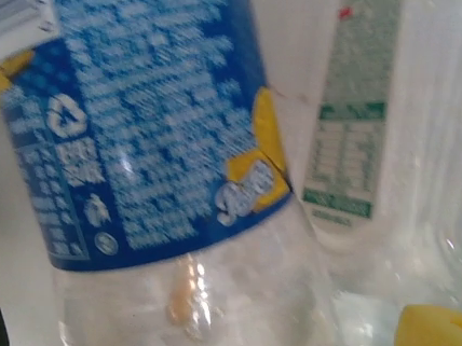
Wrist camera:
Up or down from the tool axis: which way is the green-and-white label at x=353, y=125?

up

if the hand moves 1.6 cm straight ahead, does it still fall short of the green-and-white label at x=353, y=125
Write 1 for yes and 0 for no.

1

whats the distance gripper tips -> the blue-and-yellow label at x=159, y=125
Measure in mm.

49

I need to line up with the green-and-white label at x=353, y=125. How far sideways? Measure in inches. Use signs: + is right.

1.7

